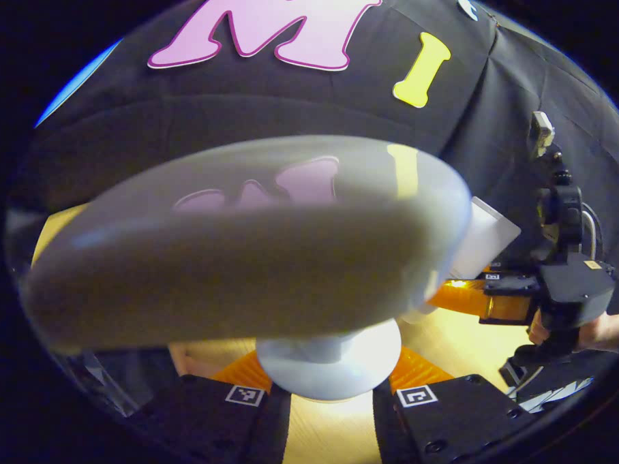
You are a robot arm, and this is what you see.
Could you figure out which of point x=214, y=101 and point x=403, y=98 is farther away?
(A) point x=403, y=98
(B) point x=214, y=101
-> A
distance from camera to point x=283, y=105?
(A) 99.2 cm
(B) 59.6 cm
(C) 21.5 cm
(D) 35.8 cm
-> D
Tell me the distance between point x=283, y=105 and point x=285, y=107.
-> 0.5 cm
whats closer to the camera point x=285, y=107 or point x=477, y=152
(A) point x=285, y=107
(B) point x=477, y=152
-> A
Of the two, point x=475, y=154 and point x=268, y=121, which one is farther back?
(A) point x=268, y=121
(B) point x=475, y=154
-> B
